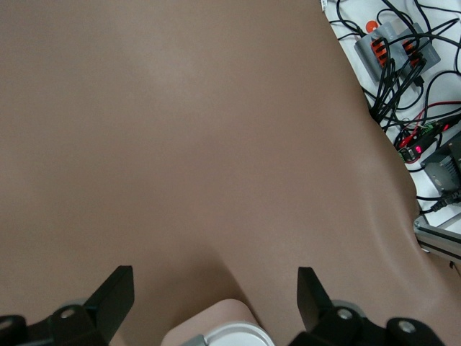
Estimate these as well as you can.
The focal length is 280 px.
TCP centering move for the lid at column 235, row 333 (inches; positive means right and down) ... 0.6, 7.8
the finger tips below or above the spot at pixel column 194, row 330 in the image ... above
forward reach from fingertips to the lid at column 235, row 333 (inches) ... 9.5
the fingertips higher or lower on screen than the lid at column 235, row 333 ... higher
